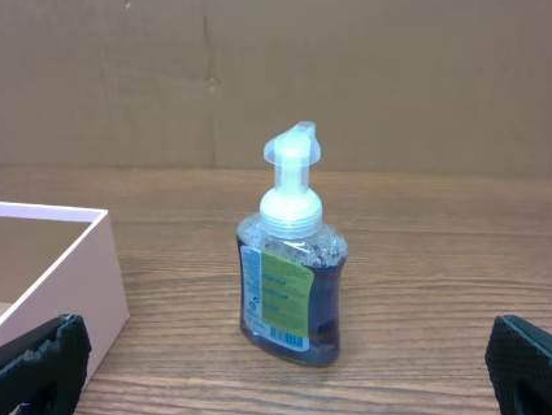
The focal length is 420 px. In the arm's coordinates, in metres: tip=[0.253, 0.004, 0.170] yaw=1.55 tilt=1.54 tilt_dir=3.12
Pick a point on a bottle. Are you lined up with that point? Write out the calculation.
Bottle: at (292, 247)
Going straight down, the gripper lands: below the image
Error right in the image: about 0.008 m
Error up in the image: about 0.159 m
Image right, in the arm's axes = (cos(yaw), sin(yaw)) = (cos(1.55), sin(1.55)) = (0.021, 1.000)
Image up, in the arm's axes = (-sin(yaw), cos(yaw)) = (-1.000, 0.021)
Move = error right * image right + error up * image up = 0.008 * (0.021, 1.000) + 0.159 * (-1.000, 0.021) = (-0.159, 0.011) m
New position = tip + move = (0.253, 0.004) + (-0.159, 0.011) = (0.094, 0.015) m
Distance to move = sqrt((-0.159)^2 + 0.011^2) = 0.159 m
Lined up (within 0.02 m)? 0.159 >= 0.02, so no
